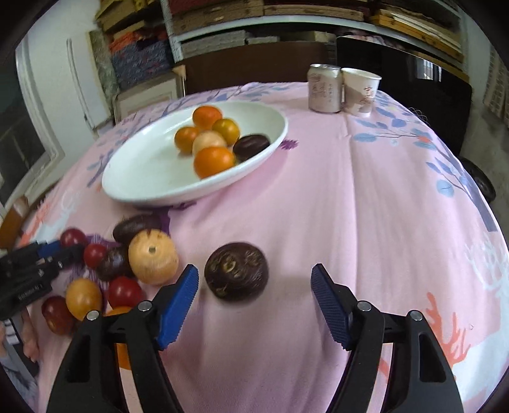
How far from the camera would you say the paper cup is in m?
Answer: 0.234 metres
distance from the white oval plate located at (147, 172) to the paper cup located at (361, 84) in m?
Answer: 0.360 metres
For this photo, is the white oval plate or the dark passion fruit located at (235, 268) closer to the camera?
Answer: the dark passion fruit
